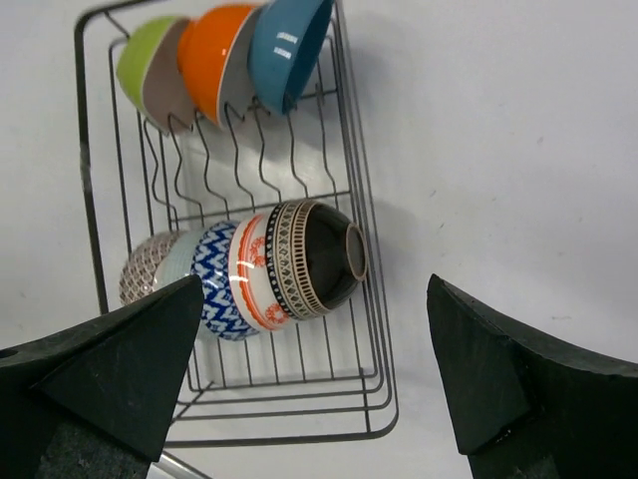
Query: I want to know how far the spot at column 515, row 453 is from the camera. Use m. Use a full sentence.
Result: In camera coordinates, the spot at column 515, row 453 has a depth of 0.078 m.
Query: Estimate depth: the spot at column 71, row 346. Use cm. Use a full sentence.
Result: Relative to the camera, the spot at column 71, row 346 sits at a depth of 8.2 cm.
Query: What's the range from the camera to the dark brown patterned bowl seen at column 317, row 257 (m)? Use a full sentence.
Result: The dark brown patterned bowl seen at column 317, row 257 is at a depth of 0.315 m.
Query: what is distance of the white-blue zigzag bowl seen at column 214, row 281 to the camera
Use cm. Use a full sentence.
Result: The white-blue zigzag bowl seen at column 214, row 281 appears at a camera distance of 32.7 cm.
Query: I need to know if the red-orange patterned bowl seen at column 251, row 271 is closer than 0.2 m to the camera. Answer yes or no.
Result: no
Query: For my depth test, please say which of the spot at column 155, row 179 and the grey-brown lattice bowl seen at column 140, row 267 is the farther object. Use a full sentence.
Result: Of the two, the spot at column 155, row 179 and the grey-brown lattice bowl seen at column 140, row 267, the farther is the spot at column 155, row 179.
